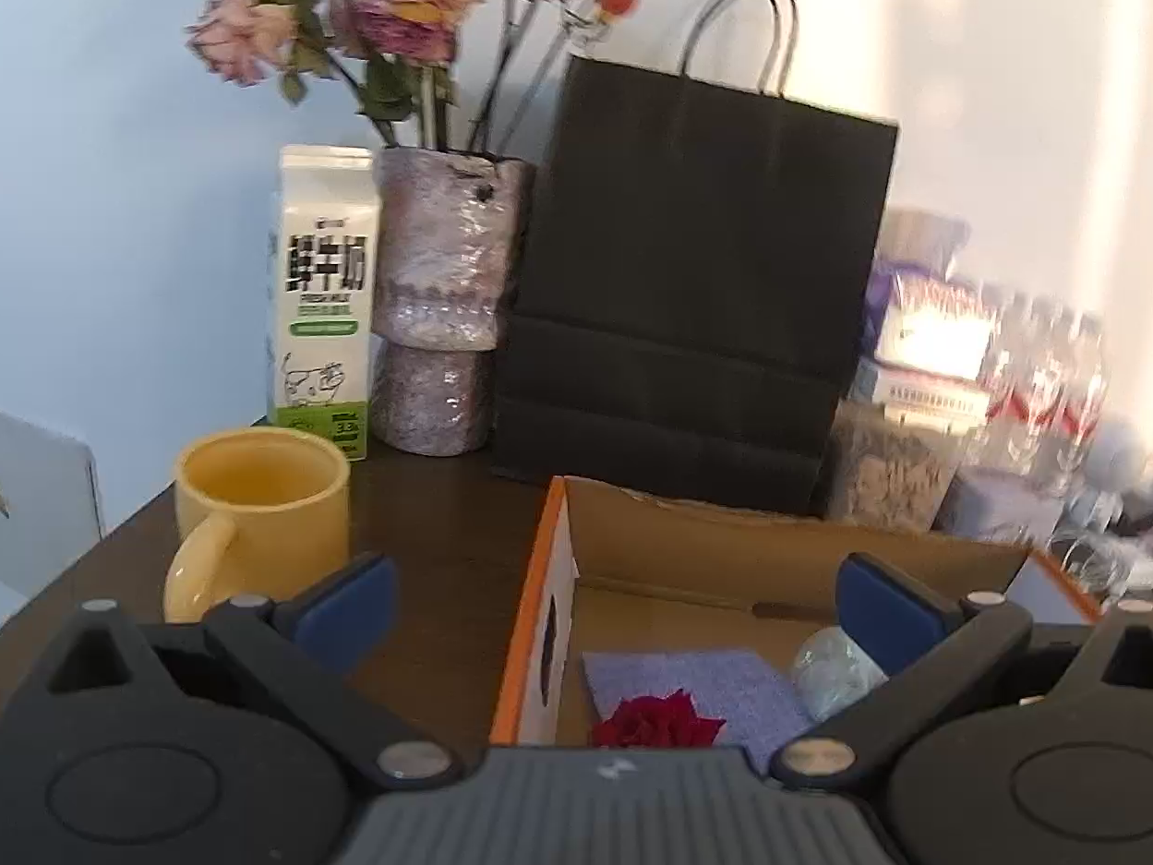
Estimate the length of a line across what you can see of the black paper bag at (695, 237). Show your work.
True size ≈ 25.5 cm
Edge pixels: (532, 208), (869, 269)
Apparent size = √((869 − 532)² + (269 − 208)²) = 342 px
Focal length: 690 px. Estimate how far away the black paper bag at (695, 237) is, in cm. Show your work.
Depth = focal length × true size / apparent size = 690 × 25.5 / 342 = 51.4 cm
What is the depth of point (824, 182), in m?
0.474
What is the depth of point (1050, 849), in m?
0.040
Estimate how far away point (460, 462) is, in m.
0.555
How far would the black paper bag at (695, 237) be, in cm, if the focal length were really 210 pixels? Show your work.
Depth = focal length × true size / apparent size = 210 × 25.5 / 342 = 15.7 cm
